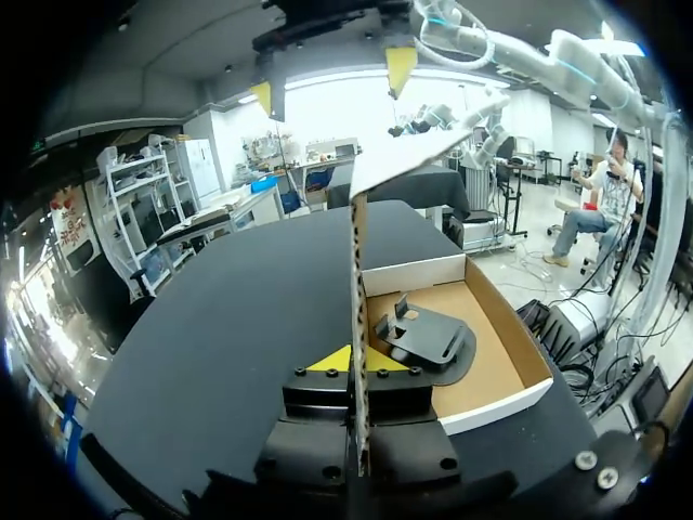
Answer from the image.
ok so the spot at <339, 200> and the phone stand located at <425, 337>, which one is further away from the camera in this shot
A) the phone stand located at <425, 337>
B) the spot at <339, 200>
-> B)
